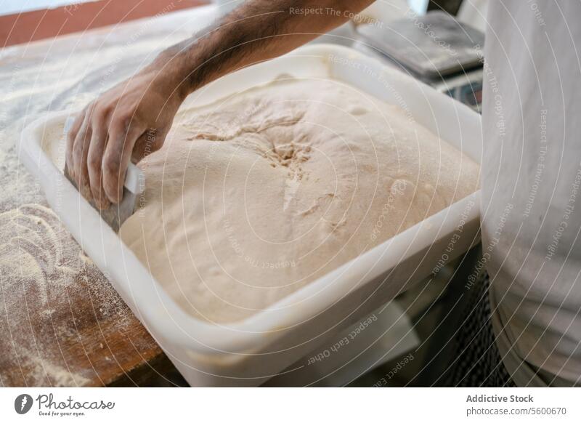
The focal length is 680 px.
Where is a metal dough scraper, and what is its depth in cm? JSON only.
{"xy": [128, 192], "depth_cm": 83.6}
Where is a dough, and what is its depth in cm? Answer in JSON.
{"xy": [283, 192], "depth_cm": 89.7}
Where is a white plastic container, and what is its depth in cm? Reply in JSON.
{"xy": [321, 295], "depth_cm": 76.4}
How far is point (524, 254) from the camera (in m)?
0.87
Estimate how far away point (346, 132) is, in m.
0.99
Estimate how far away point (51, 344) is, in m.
0.77
